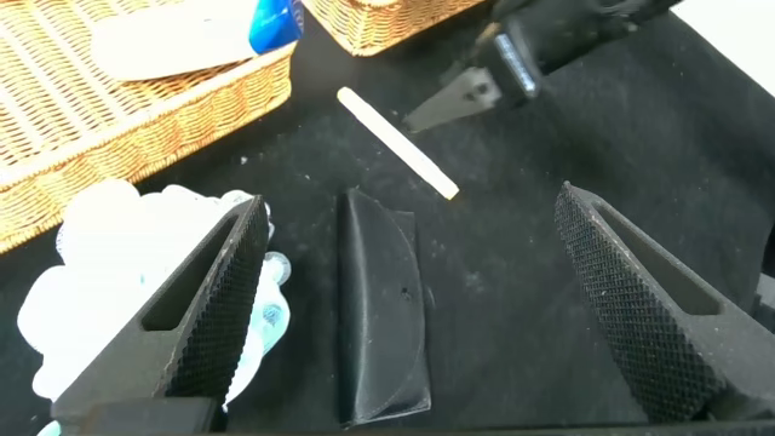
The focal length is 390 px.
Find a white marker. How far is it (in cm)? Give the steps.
Position in the image: (385, 132)
Opposite edges: (339, 89), (455, 195)
Apparent size = √((455 - 339)² + (195 - 89)²) = 157 px
Physical size ≈ 15.6 cm
Depth = focal length × physical size / apparent size = 390 × 15.6 / 157 = 38.8 cm
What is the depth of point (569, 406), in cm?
32.2
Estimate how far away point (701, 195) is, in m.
0.464
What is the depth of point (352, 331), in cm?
27.6
